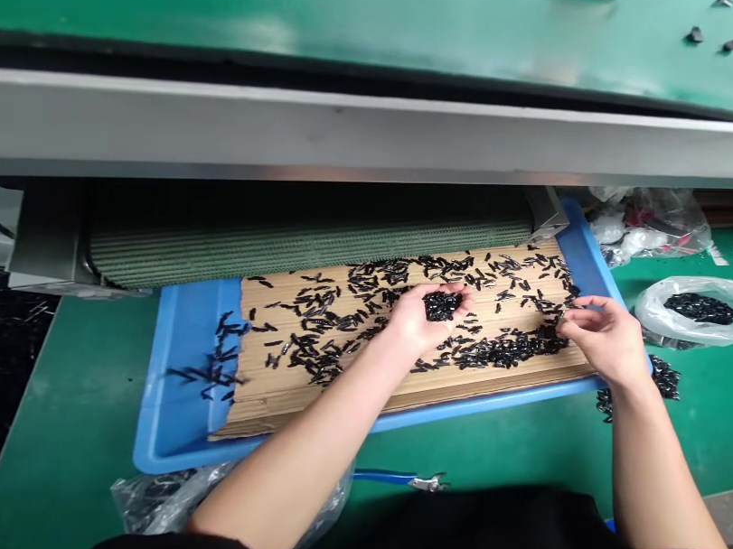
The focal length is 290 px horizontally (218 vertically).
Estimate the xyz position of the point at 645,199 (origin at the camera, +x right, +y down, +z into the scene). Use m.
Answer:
(0.472, -0.175, 0.387)

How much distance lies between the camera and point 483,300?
41.0cm

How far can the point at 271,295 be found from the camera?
454mm

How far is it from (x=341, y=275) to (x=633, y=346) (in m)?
0.391

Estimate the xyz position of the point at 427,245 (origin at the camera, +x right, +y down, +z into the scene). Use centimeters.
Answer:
(6.8, -4.3, 32.1)

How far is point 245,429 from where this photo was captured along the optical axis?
35.9 centimetres

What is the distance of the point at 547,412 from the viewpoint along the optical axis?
0.351 meters

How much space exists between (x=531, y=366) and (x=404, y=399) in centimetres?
17.8

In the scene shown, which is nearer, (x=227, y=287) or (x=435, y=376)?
(x=435, y=376)

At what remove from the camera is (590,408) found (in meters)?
0.338

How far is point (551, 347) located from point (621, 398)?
0.424 ft

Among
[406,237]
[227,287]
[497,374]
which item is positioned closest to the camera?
[406,237]

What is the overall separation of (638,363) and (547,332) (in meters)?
0.138

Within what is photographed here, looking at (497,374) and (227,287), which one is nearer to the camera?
(497,374)

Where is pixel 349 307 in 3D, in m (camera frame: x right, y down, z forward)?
(-0.021, 0.061, 0.432)

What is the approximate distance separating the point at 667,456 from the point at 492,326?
0.248m

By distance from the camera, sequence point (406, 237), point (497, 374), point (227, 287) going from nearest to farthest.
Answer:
point (406, 237) → point (497, 374) → point (227, 287)

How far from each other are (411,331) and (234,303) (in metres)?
0.259

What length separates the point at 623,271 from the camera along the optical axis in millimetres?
431

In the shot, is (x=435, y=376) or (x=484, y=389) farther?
(x=435, y=376)

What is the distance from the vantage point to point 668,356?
13.71 inches

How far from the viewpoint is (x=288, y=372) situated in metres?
0.410

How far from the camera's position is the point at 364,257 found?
335 mm
